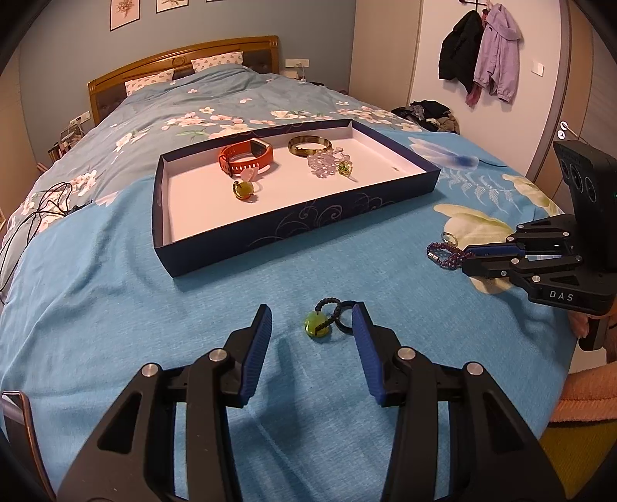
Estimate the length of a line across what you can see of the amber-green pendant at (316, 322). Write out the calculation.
True span ≈ 1.6 cm
Edges: (316, 311), (316, 337)
Apparent span = 337 − 311 = 26 px
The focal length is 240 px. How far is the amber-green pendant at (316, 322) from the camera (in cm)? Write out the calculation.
Depth = focal length × true span / apparent span = 240 × 1.6 / 26 = 14.8 cm
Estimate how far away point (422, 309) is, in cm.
15.2
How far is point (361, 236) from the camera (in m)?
0.200
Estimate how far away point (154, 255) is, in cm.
17.2
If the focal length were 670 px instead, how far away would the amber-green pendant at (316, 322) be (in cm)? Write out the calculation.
Depth = focal length × true span / apparent span = 670 × 1.6 / 26 = 41.2 cm
